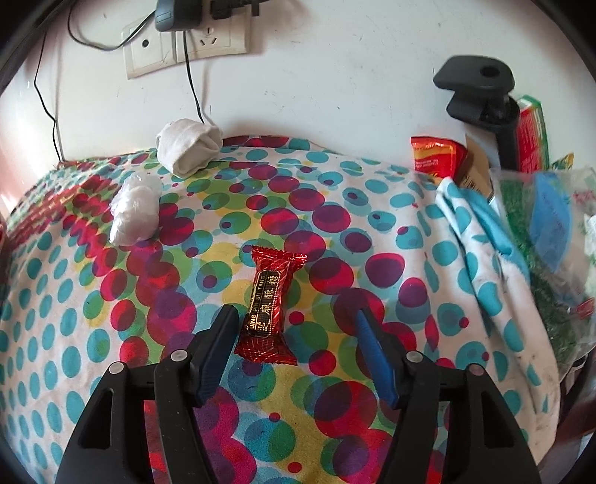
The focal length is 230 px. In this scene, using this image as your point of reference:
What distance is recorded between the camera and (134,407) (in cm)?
5.0

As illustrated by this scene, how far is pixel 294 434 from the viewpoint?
8.5 cm

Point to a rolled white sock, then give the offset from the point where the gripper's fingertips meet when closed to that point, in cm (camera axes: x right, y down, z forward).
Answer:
(189, 147), offset (-10.3, -13.5, 5.2)

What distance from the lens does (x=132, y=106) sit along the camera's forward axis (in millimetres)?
204

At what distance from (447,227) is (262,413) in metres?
0.200

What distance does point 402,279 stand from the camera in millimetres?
135

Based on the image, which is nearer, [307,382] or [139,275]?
[307,382]

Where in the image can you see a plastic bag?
(548, 231)

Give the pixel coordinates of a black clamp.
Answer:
[481, 93]

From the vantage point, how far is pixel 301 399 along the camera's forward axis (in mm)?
97

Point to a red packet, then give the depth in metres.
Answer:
(435, 153), 0.214 metres

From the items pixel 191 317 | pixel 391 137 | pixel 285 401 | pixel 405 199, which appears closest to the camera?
pixel 285 401

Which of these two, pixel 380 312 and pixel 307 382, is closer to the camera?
pixel 307 382

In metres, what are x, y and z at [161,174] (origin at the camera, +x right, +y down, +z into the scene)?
(-0.154, -0.089, 0.215)

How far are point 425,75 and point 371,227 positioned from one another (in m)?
0.181

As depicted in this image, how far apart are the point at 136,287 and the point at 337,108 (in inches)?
9.85

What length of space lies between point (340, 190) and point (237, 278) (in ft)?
0.396

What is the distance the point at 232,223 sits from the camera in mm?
170

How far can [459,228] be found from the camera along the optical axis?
6.29 inches

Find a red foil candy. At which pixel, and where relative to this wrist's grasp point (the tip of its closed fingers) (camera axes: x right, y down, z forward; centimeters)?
(266, 308), offset (-1.7, -0.8, -1.6)

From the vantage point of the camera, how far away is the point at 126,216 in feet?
0.411

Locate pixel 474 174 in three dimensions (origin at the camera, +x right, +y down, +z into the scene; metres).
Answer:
(0.211, -0.093, 0.201)
